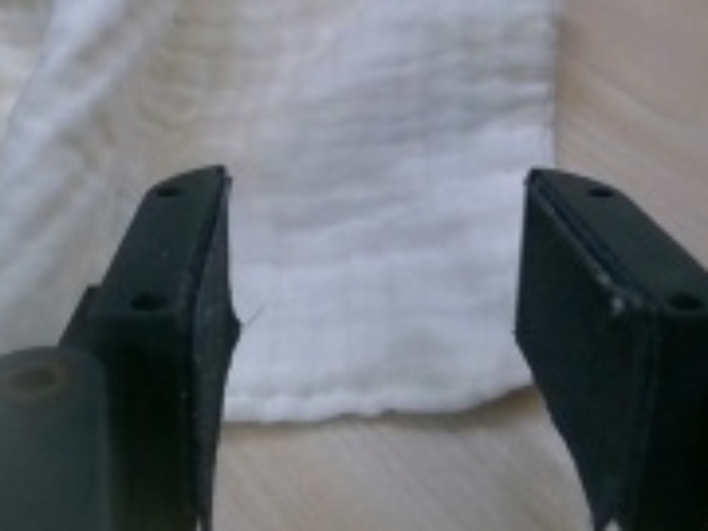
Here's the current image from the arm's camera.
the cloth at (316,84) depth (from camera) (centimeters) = 17.9
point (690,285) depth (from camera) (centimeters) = 7.6
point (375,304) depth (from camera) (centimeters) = 15.8
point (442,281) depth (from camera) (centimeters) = 15.8
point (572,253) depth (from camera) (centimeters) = 8.6
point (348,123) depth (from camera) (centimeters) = 17.6
